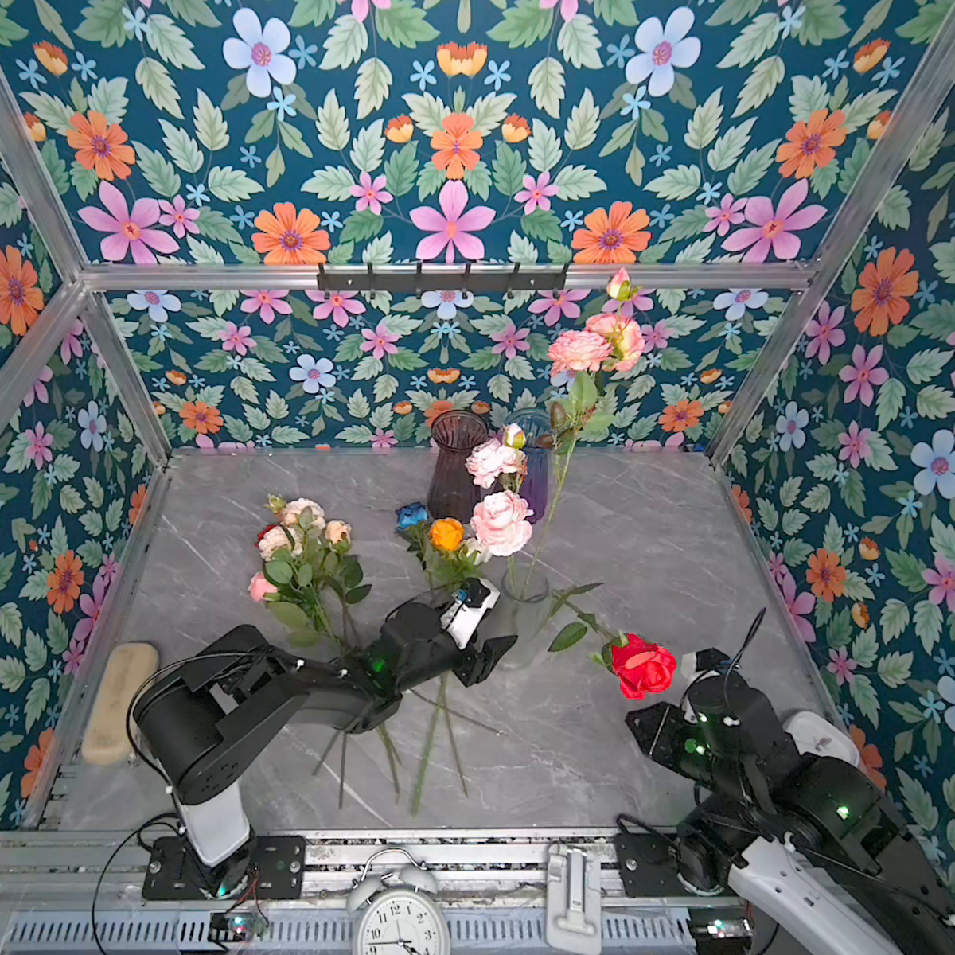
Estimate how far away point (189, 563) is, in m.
1.055
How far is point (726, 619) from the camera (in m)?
0.978
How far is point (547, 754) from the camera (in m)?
0.846
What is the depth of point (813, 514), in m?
0.983
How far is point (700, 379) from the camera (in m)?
1.128
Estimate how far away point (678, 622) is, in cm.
99.2
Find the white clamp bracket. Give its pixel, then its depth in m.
(574, 878), 0.727 m
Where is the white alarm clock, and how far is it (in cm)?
(399, 889), 69.1 cm
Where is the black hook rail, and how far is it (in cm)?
(372, 281), 93.6 cm
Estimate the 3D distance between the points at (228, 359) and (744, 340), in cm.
94.8
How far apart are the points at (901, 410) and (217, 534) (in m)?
1.097
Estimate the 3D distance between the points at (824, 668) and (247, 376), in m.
1.133
